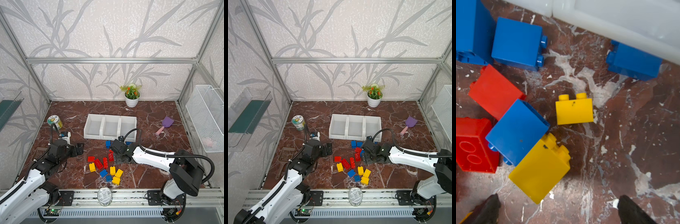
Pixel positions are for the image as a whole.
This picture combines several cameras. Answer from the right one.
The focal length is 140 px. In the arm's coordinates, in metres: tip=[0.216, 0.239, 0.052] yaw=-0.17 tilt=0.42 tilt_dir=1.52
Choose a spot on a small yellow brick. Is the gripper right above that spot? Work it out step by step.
Small yellow brick: pixel (574, 110)
Spot straight below the gripper: (556, 190)
Error right in the image ~ 0.015 m
Error up in the image ~ 0.058 m
Image right, in the arm's axes = (cos(yaw), sin(yaw)) = (cos(-0.17), sin(-0.17)) = (0.986, -0.169)
Image up, in the arm's axes = (-sin(yaw), cos(yaw)) = (0.169, 0.986)
Move = error right * image right + error up * image up = 0.015 * (0.986, -0.169) + 0.058 * (0.169, 0.986) = (0.025, 0.055) m
New position = tip + move = (0.216, 0.239) + (0.025, 0.055) = (0.241, 0.294) m
Length of the move = sqrt(0.025**2 + 0.055**2) = 0.060 m
Lined up (within 0.02 m)? 0.060 >= 0.02, so no
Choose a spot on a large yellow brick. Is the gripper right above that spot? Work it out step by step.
Large yellow brick: pixel (540, 168)
Spot straight below the gripper: (556, 190)
Error right in the image ~ -0.012 m
Error up in the image ~ 0.016 m
Image right, in the arm's axes = (cos(yaw), sin(yaw)) = (cos(-0.17), sin(-0.17)) = (0.986, -0.169)
Image up, in the arm's axes = (-sin(yaw), cos(yaw)) = (0.169, 0.986)
Move = error right * image right + error up * image up = -0.012 * (0.986, -0.169) + 0.016 * (0.169, 0.986) = (-0.009, 0.018) m
New position = tip + move = (0.216, 0.239) + (-0.009, 0.018) = (0.207, 0.257) m
Length of the move = sqrt((-0.009)**2 + 0.018**2) = 0.02012 m
Lined up (within 0.02 m)? 0.02012 >= 0.02, so no
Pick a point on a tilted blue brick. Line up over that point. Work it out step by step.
Tilted blue brick: pixel (517, 131)
Spot straight below the gripper: (556, 190)
Error right in the image ~ -0.029 m
Error up in the image ~ 0.044 m
Image right, in the arm's axes = (cos(yaw), sin(yaw)) = (cos(-0.17), sin(-0.17)) = (0.986, -0.169)
Image up, in the arm's axes = (-sin(yaw), cos(yaw)) = (0.169, 0.986)
Move = error right * image right + error up * image up = -0.029 * (0.986, -0.169) + 0.044 * (0.169, 0.986) = (-0.021, 0.048) m
New position = tip + move = (0.216, 0.239) + (-0.021, 0.048) = (0.195, 0.287) m
Length of the move = sqrt((-0.021)**2 + 0.048**2) = 0.052 m
Lined up to begin with (within 0.02 m)? 0.052 >= 0.02, so no
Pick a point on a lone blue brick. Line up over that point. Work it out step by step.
Lone blue brick: pixel (634, 61)
Spot straight below the gripper: (556, 190)
Error right in the image ~ 0.065 m
Error up in the image ~ 0.097 m
Image right, in the arm's axes = (cos(yaw), sin(yaw)) = (cos(-0.17), sin(-0.17)) = (0.986, -0.169)
Image up, in the arm's axes = (-sin(yaw), cos(yaw)) = (0.169, 0.986)
Move = error right * image right + error up * image up = 0.065 * (0.986, -0.169) + 0.097 * (0.169, 0.986) = (0.080, 0.085) m
New position = tip + move = (0.216, 0.239) + (0.080, 0.085) = (0.296, 0.324) m
Length of the move = sqrt(0.080**2 + 0.085**2) = 0.117 m
Lined up to begin with (within 0.02 m)? 0.117 >= 0.02, so no
